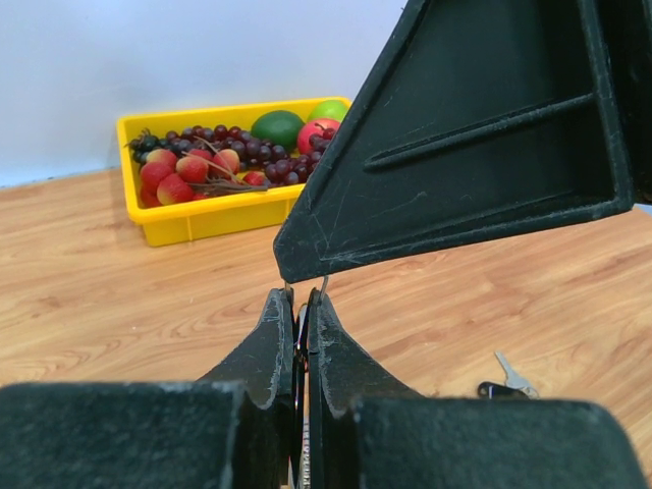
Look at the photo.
The range from the camera to point (x=397, y=392) is 6.9 cm.
distance from point (x=148, y=60) to point (x=397, y=392) is roughly 65.7 cm
Looking at point (x=329, y=166) and point (x=115, y=177), the one further back is point (x=115, y=177).
A string stretched from point (x=438, y=25) to point (x=115, y=177) would measure 62.4 cm.
Along the camera's viewing axis, point (x=438, y=25) is 9.8 cm out.
By my estimate, point (x=110, y=24) is 55.6 cm from the camera.
Along the camera's viewing axis, point (x=534, y=321) is 49.9 cm out.
